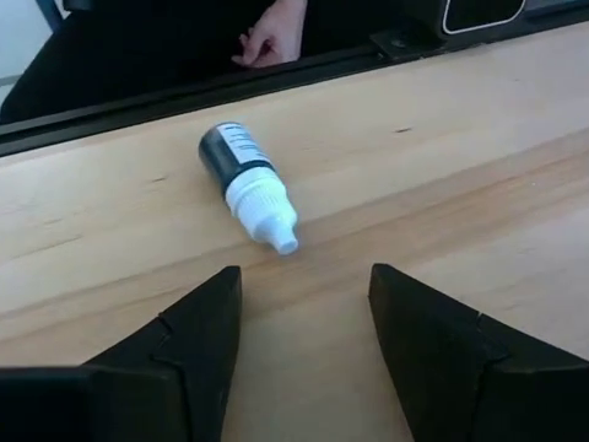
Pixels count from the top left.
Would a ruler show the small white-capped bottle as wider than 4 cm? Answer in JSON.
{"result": false}
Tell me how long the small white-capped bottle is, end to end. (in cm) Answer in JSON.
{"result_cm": 4.5}
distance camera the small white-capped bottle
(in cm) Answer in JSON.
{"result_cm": 11.3}
